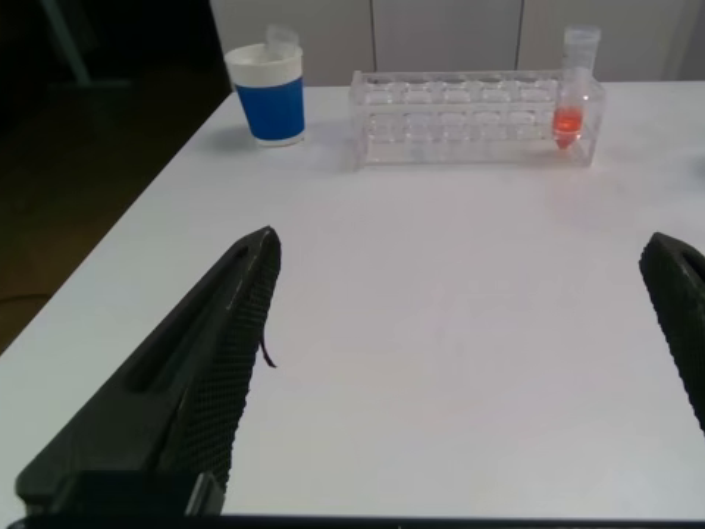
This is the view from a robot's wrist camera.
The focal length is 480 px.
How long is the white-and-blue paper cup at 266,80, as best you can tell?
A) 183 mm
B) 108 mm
B) 108 mm
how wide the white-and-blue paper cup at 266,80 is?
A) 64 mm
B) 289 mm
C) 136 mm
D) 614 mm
A) 64 mm
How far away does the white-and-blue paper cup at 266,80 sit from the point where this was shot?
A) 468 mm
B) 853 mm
A) 468 mm
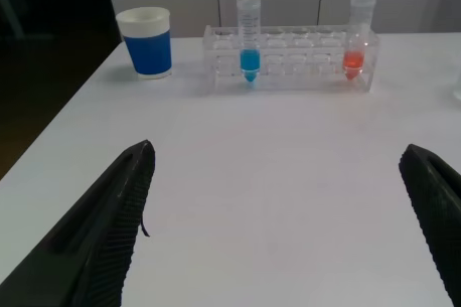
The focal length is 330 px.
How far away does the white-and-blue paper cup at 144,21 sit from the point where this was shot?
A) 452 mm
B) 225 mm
A) 452 mm
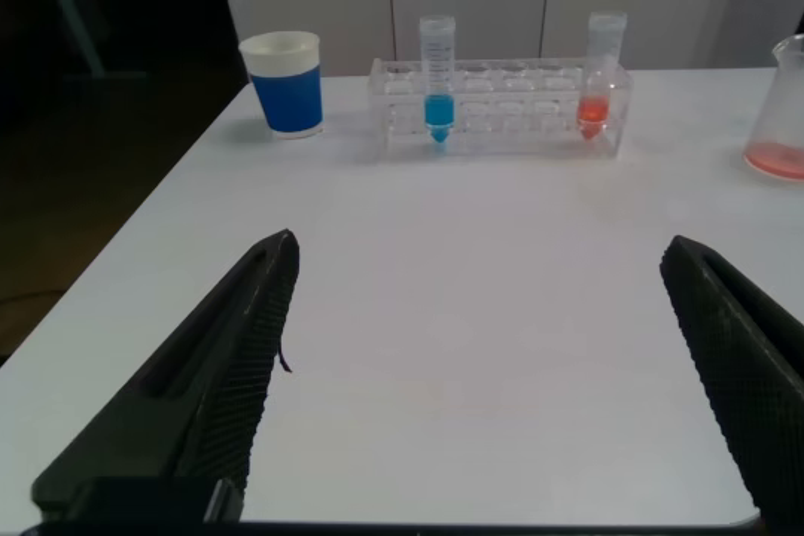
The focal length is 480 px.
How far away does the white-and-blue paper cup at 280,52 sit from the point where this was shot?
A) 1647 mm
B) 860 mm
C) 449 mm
C) 449 mm
